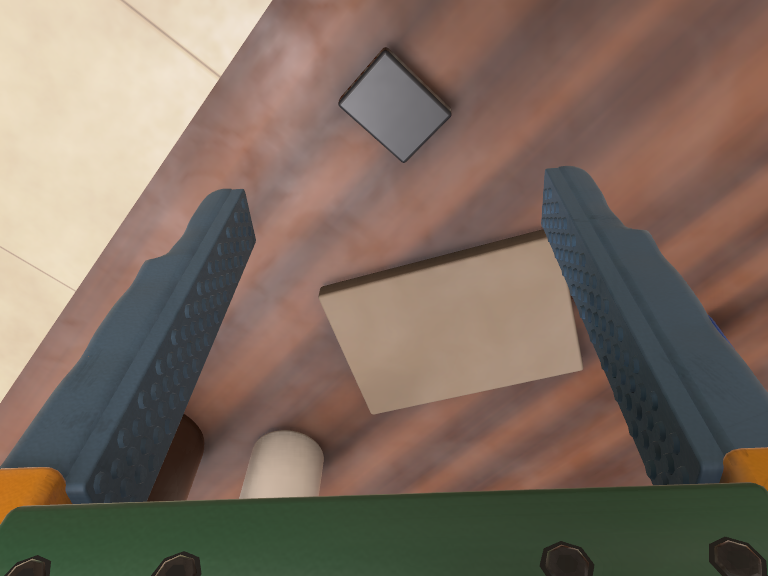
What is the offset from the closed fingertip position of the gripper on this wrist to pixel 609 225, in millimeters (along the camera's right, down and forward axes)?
(45, 9, -38)

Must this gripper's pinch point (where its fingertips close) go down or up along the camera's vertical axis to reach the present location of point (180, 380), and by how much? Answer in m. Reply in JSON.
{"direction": "down", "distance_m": 0.040}

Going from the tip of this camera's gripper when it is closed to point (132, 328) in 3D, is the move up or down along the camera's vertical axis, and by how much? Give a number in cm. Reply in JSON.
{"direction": "down", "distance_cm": 3.0}

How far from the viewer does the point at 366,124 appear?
293mm

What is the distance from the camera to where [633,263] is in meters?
0.115

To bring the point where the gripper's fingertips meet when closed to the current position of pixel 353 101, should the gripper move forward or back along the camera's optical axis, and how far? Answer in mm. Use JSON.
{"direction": "forward", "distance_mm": 120}

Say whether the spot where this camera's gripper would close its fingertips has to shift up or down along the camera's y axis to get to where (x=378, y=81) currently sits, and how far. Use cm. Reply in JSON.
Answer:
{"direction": "up", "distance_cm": 7.4}

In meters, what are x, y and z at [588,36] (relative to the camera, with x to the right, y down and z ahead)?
(0.095, -0.117, 0.277)

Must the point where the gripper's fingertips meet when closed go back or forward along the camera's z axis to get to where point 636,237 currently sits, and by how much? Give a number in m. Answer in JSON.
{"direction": "back", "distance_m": 0.043}

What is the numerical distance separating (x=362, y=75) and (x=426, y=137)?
43 mm

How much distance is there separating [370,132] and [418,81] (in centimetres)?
3.4

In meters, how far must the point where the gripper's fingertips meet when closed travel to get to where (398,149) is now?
0.140

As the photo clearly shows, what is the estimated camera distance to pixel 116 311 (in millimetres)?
116

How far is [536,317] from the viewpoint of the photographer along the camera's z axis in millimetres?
351

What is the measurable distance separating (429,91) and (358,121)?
0.121 feet

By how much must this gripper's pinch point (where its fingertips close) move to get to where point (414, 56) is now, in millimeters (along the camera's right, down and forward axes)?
(12, -87, 118)

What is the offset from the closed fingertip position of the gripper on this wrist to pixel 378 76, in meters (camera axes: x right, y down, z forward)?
(-0.005, -0.076, 0.113)

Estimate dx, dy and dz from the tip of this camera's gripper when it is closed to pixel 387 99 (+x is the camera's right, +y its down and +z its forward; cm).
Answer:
(-0.1, -6.7, 11.9)

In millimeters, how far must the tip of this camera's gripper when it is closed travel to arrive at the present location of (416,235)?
171

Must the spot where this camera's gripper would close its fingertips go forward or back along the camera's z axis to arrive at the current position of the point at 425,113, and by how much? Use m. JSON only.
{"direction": "forward", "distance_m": 0.122}
